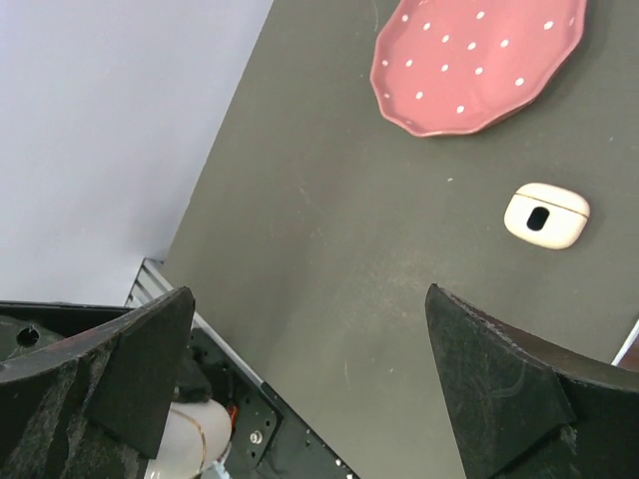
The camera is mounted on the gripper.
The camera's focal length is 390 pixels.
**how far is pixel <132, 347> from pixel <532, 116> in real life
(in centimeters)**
about 35.2 cm

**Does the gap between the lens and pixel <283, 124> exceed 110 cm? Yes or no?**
no

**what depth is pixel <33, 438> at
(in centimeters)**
about 6.4 cm

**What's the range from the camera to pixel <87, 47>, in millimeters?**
about 514 mm

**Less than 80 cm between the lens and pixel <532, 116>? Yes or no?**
yes

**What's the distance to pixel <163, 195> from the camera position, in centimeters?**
about 66.0 cm

